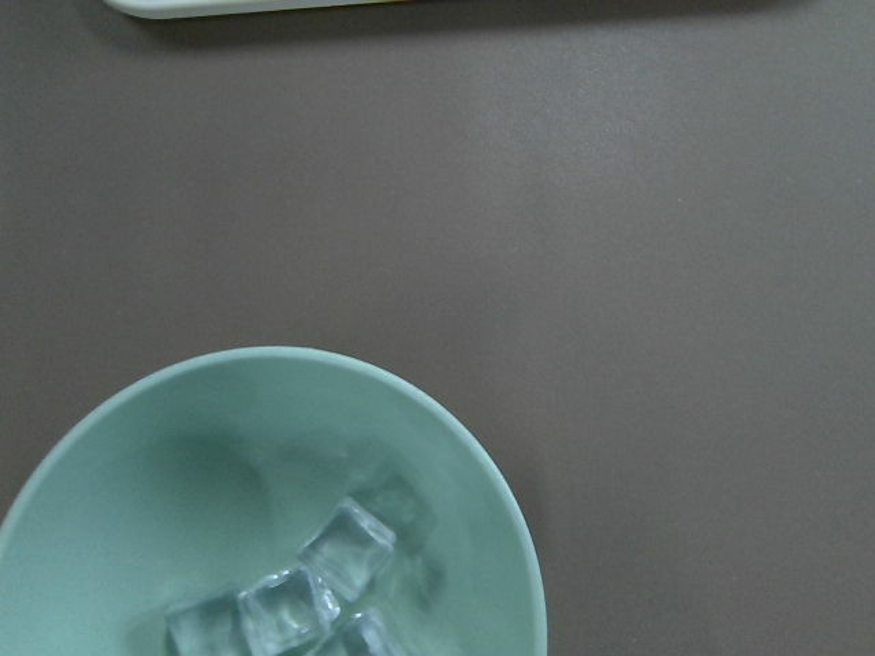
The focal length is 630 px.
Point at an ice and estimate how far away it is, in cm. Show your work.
Pixel: (350, 550)
Opposite edges: (324, 579), (376, 518)
Size in the image = √((376 - 324)² + (579 - 518)²) = 80 px
True size ≈ 2.5 cm
Depth = focal length · true size / size in the image = 630 · 2.5 / 80 = 19.7 cm
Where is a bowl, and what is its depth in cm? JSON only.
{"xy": [189, 488], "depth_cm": 19.4}
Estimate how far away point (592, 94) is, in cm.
24.1
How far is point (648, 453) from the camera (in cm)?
21.6
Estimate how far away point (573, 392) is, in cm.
21.9
